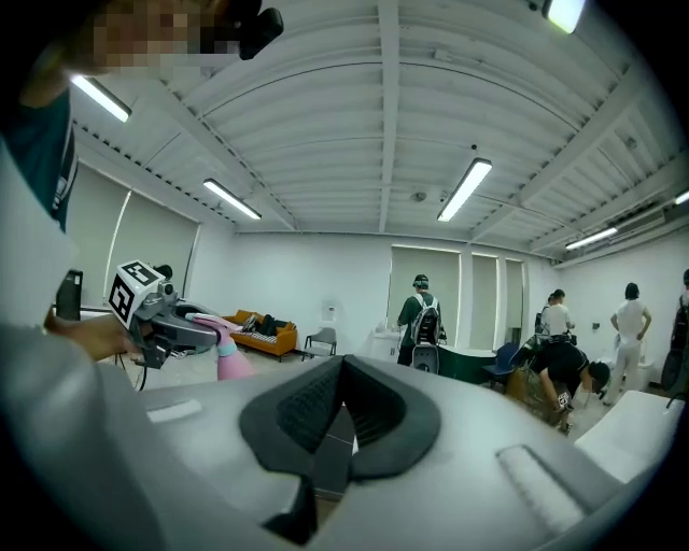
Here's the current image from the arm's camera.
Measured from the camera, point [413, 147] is 5 feet away.
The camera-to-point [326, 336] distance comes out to 9 feet.
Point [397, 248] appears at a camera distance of 11 feet.
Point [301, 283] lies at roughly 11 feet from the camera.
